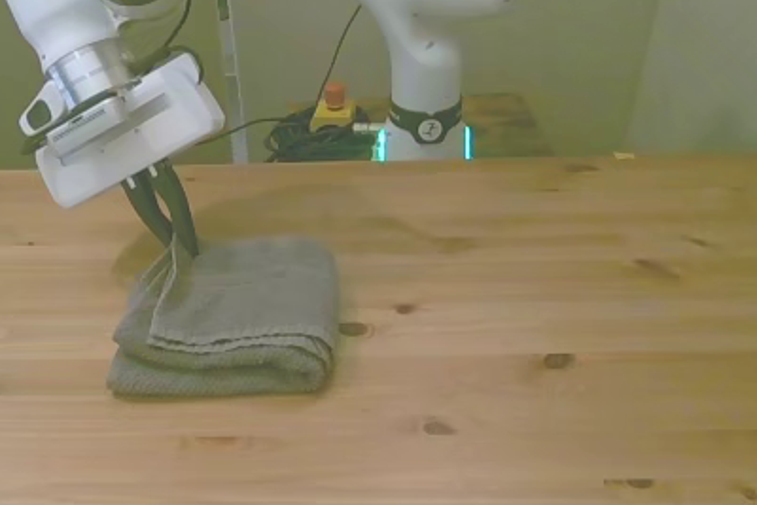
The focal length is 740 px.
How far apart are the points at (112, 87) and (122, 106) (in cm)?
2.2
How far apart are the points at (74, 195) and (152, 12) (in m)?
0.202
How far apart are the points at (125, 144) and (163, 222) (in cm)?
8.6
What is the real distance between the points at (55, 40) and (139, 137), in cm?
11.7
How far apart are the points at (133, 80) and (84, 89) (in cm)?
4.8
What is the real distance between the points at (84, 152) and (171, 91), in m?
0.115
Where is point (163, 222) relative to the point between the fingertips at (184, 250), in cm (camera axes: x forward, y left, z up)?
-0.9, 2.0, 2.9
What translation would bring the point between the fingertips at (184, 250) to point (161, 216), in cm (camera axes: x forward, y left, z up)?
-0.7, 2.2, 3.5
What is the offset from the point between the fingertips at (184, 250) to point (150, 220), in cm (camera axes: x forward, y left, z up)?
-1.1, 3.3, 3.1
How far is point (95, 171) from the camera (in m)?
0.748
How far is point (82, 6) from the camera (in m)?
0.706
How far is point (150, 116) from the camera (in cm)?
72.1
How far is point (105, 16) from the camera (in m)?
0.725
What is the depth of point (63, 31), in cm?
70.0
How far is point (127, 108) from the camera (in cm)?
72.5
